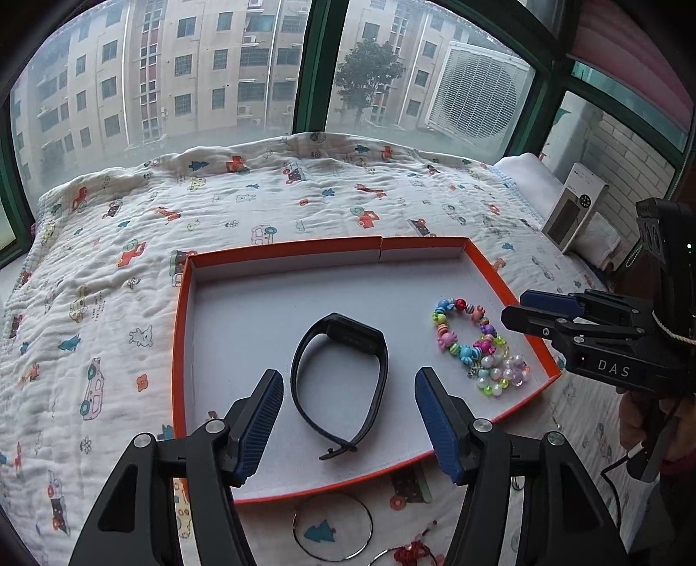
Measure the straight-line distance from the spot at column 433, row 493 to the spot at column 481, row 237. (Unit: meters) 0.345 meters
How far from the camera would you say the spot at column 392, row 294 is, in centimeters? Around 24.9 centimeters.
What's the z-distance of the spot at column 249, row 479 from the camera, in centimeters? I'd estimate 13.2 centimeters.
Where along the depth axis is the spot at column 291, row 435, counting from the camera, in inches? Roughly 6.2 inches.
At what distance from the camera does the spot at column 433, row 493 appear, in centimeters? Its depth is about 14.1 centimeters.
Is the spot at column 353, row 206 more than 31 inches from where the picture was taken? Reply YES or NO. NO
